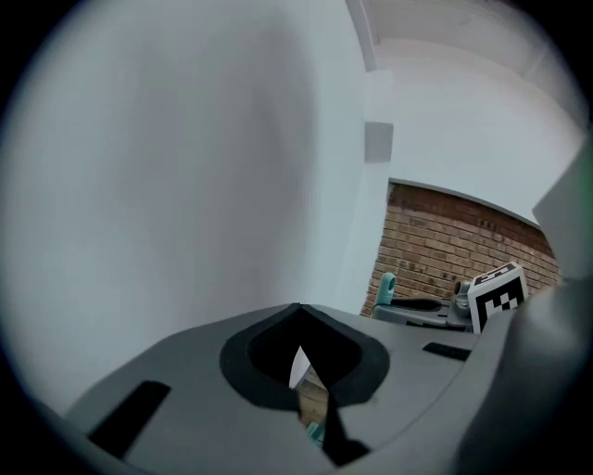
**Measure the straight-line distance from the surface at (348, 271) to the surface at (244, 227).
1. 75.2 cm
2. 50.8 cm**
1. 75.2 cm

**Measure the straight-line distance from the surface at (242, 133) to the surface at (414, 286).
1. 228.0 cm
2. 111.8 cm
3. 465.3 cm
4. 949.2 cm**
2. 111.8 cm

**Measure the straight-line distance from the surface at (308, 194) to the surface at (217, 136).
1. 15.8 cm
2. 8.0 cm**
1. 15.8 cm

**How far is the surface at (414, 286) from where the picture was taken?
1. 220.7 cm
2. 127.2 cm
3. 382.9 cm
4. 73.3 cm**
4. 73.3 cm

